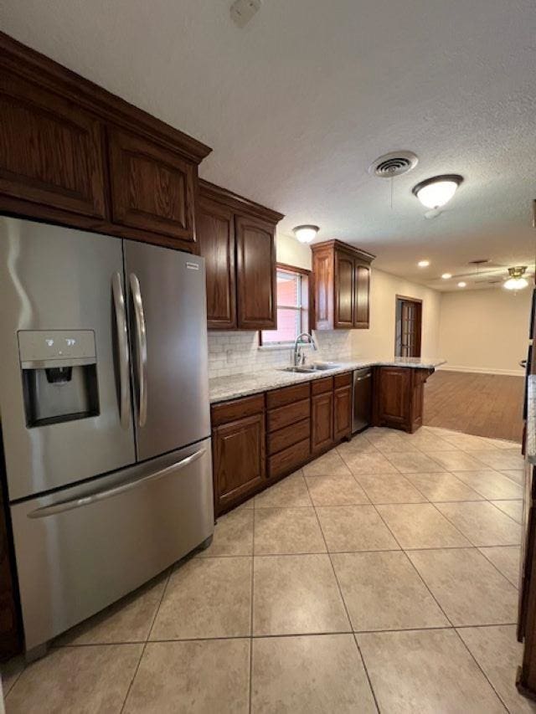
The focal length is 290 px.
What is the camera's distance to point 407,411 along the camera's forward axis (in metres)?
3.71

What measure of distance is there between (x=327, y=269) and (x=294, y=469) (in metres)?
2.41

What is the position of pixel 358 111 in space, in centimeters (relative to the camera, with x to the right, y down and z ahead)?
(46, -125, 147)

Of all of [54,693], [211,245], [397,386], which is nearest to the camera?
[54,693]

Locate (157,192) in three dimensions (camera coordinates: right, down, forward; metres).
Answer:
(-0.58, -0.87, 1.53)

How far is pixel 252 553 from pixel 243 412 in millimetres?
888

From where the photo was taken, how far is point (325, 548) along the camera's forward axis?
180 cm

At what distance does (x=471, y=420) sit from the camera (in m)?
4.32

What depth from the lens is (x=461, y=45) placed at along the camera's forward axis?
3.71 feet

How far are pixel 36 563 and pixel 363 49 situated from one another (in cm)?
242

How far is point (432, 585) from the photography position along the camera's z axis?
4.99 ft

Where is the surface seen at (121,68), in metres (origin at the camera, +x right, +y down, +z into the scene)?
(-0.61, -1.21, 1.21)

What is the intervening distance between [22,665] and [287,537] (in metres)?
1.35

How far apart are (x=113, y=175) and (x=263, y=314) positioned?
154 cm

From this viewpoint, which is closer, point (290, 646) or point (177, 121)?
point (290, 646)

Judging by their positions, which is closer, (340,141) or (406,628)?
(406,628)

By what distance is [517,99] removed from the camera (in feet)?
4.60

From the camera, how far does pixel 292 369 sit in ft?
10.7

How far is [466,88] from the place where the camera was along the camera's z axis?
134cm

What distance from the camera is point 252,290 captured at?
2.54 meters

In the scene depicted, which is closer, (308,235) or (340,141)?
(340,141)

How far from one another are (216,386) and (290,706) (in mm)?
1716

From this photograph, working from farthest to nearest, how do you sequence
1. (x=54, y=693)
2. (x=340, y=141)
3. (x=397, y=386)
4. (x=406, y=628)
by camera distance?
(x=397, y=386)
(x=340, y=141)
(x=406, y=628)
(x=54, y=693)
